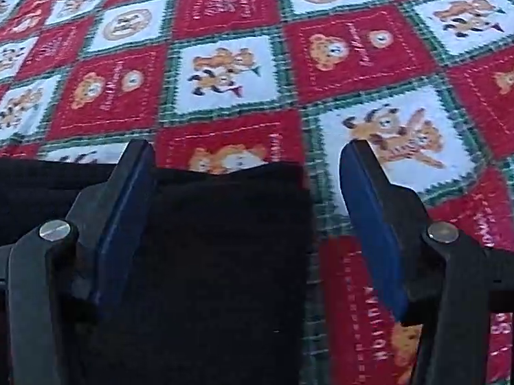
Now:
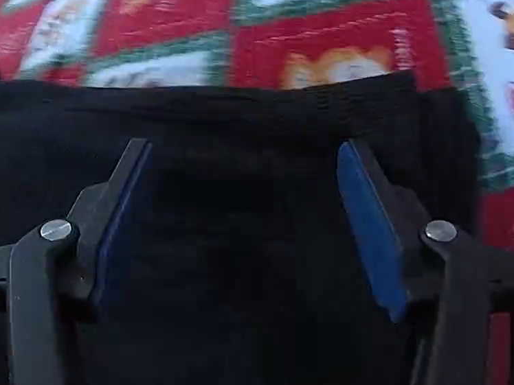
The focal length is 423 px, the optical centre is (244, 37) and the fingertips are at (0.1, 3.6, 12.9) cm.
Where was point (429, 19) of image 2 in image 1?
[298, 128]
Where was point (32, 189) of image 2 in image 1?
[3, 228]
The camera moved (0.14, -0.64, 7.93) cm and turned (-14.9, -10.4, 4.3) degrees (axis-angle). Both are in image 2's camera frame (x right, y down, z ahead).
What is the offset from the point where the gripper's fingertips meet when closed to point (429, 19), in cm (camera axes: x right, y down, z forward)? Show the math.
Match in image 1: (298, 128)
Lens distortion: too large to triangulate
Estimated depth ≈ 16.5 cm
Right of the camera ≈ 7.8 cm
Down from the camera ≈ -0.8 cm
From the fingertips = (right, down, depth) - fingertips = (7.8, -0.8, 16.5) - (0.1, 3.6, 12.9) = (7.7, -4.4, 3.6) cm
Would closing now pinch that exact spot? no
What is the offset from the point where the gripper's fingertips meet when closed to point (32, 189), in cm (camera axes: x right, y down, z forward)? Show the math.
Match in image 1: (3, 228)
Lens distortion: too large to triangulate
Estimated depth ≈ 16.7 cm
Right of the camera ≈ -9.7 cm
Down from the camera ≈ 7.0 cm
From the fingertips = (right, down, depth) - fingertips = (-9.7, 7.0, 16.7) - (0.1, 3.6, 12.9) = (-9.8, 3.4, 3.8) cm
Would closing now pinch that exact spot? no
